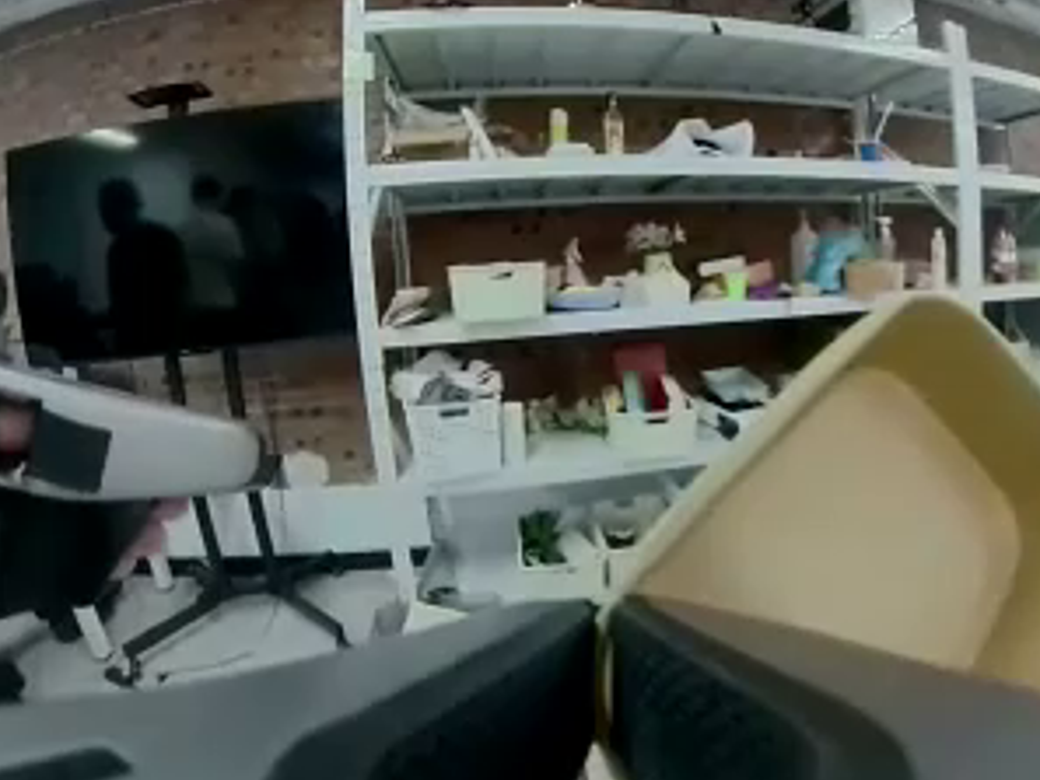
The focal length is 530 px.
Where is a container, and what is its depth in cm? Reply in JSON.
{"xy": [484, 288], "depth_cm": 131.9}
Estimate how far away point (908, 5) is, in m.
1.642
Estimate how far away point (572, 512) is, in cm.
183.7
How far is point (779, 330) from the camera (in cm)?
224.7
